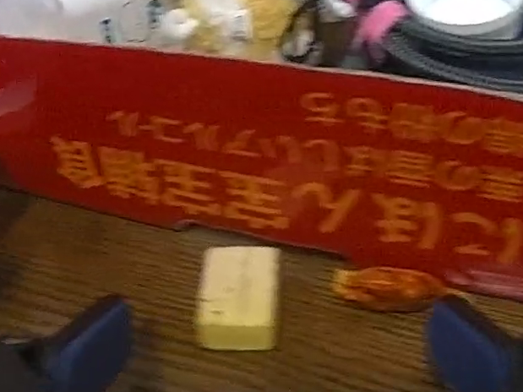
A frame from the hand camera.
From where the picture was taken, the eraser at 241,299 is about 172 mm away.
The real width of the eraser at 241,299 is roughly 24 mm.
